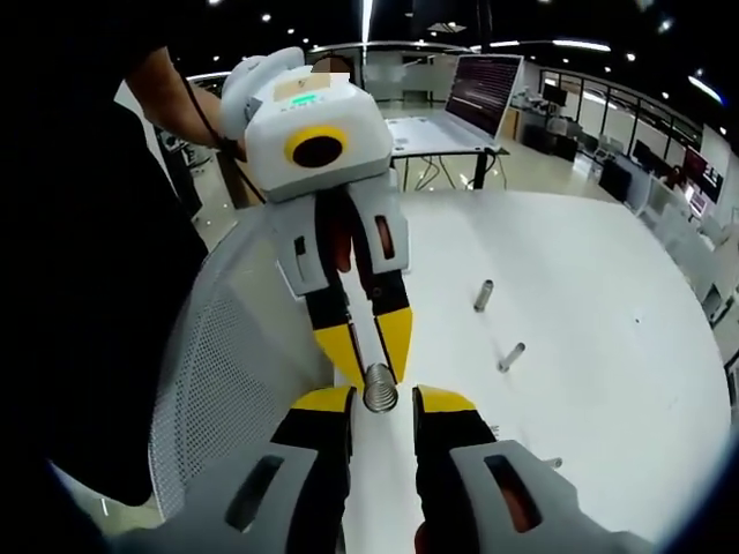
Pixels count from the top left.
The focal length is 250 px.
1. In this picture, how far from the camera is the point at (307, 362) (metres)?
approx. 0.307 m
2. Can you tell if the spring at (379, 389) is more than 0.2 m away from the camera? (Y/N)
N
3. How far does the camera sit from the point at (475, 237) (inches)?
approx. 18.2 in
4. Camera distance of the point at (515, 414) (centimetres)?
approx. 23.1 cm
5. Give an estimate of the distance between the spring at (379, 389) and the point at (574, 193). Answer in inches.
approx. 144.3 in
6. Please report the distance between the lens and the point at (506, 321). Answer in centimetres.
approx. 32.4 cm
